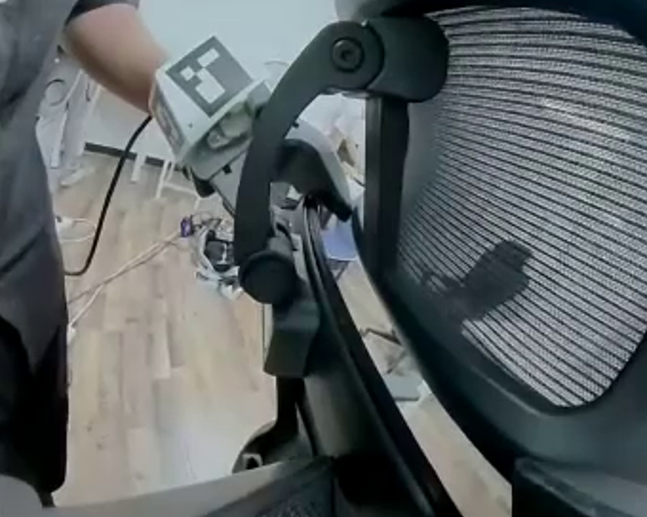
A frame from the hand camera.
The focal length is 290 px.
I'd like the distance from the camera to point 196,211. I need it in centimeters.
214.2 centimeters

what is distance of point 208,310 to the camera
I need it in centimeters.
144.5 centimeters

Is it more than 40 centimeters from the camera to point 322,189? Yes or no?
No

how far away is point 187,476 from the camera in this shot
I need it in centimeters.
76.5 centimeters

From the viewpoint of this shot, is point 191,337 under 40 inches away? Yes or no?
No

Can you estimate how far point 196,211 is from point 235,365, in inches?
51.4 inches

